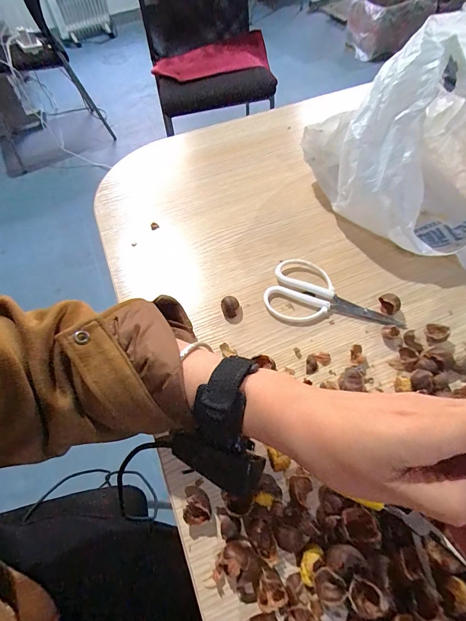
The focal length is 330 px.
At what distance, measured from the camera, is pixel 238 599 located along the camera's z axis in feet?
0.783

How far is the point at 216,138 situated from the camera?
0.556 meters

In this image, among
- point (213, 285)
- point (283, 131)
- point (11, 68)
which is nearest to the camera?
point (213, 285)

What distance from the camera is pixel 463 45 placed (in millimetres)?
411

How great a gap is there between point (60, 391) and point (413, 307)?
1.161 ft

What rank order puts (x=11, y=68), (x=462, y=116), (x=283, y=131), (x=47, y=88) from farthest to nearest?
(x=47, y=88), (x=11, y=68), (x=283, y=131), (x=462, y=116)

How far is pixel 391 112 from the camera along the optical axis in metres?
0.343

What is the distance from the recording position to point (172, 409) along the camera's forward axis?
9.82 inches

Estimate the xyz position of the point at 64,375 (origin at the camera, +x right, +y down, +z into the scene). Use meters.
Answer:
(-0.139, 0.053, 0.276)

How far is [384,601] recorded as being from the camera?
0.686 feet

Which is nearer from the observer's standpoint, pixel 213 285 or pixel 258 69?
pixel 213 285

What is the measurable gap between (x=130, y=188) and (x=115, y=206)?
1.52 inches

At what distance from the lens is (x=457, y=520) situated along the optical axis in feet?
0.553

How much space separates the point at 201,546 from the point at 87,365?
0.164m

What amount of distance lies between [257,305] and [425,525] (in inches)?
9.22

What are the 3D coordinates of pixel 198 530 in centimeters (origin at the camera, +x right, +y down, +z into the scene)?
(-2.7, 17.2, 26.2)

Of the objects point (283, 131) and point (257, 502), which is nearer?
point (257, 502)

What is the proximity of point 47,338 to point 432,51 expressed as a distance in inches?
17.60

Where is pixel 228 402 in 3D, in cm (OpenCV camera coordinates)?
(-0.3, 6.2, 22.4)

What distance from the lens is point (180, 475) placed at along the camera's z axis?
284 mm

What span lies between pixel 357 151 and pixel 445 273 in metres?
0.170

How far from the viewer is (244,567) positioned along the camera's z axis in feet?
0.768
